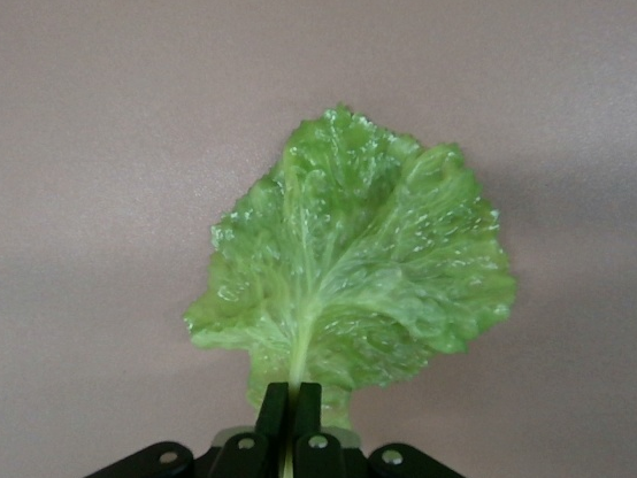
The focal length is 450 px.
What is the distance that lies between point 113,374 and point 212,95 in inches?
5.40

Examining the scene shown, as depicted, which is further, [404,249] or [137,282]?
[137,282]

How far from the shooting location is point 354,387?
0.192 m

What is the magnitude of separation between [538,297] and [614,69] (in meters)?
0.095

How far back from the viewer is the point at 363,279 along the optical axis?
178mm

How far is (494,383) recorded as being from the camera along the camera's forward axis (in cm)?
19.2

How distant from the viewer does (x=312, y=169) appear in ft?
0.609

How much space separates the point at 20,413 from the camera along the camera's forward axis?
216mm

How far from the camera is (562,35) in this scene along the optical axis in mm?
178

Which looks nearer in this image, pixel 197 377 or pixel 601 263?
pixel 601 263

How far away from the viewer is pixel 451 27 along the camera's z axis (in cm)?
18.1

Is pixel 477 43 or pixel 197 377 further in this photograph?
pixel 197 377

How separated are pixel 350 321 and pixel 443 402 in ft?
0.196

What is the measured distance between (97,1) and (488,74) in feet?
0.550

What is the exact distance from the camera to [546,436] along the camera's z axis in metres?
0.192

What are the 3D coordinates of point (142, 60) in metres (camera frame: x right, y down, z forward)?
(-0.076, -0.077, 0.194)

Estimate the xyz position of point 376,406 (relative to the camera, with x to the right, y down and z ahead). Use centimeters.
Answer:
(2.6, 7.7, 20.0)

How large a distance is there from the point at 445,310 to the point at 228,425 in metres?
0.114

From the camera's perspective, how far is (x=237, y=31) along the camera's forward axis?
0.622ft

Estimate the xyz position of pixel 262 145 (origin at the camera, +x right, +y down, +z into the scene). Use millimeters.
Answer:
(-24, -40, 193)
